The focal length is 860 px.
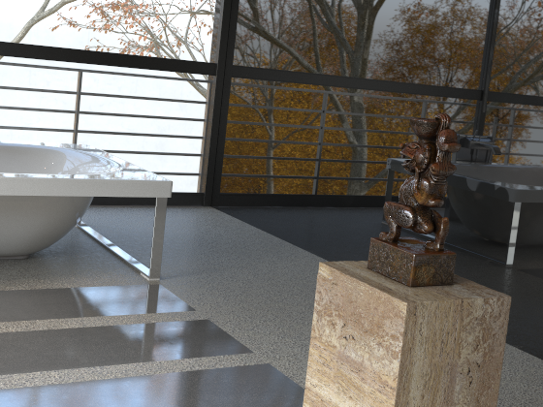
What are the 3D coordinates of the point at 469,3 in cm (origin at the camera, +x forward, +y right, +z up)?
(411, 96, 97)

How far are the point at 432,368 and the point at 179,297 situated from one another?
2411 mm

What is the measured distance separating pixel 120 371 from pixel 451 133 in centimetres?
172

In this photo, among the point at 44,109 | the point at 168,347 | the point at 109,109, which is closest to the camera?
the point at 168,347

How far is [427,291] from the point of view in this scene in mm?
1842

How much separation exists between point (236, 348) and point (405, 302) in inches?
71.4

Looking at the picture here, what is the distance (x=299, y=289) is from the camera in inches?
175

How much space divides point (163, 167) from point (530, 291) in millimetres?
4966

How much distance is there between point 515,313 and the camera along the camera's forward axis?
3.86 metres

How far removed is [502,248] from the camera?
393 cm

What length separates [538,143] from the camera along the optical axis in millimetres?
3740

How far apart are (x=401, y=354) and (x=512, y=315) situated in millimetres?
2289

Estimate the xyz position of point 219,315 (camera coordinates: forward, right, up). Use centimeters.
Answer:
(386, -23, -50)

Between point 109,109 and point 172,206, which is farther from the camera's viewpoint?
point 109,109

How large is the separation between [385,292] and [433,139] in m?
0.36

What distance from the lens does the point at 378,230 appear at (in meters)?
4.73

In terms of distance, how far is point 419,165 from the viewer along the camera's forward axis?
6.20 feet

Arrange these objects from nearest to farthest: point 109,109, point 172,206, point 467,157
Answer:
point 467,157 → point 172,206 → point 109,109

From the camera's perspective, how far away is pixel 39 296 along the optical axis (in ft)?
12.7

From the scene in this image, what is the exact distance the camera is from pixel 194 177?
27.7 feet

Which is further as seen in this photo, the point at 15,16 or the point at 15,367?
the point at 15,16

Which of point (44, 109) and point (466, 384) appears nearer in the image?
point (466, 384)

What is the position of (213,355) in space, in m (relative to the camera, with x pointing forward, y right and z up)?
(3.36, -0.22, -0.58)
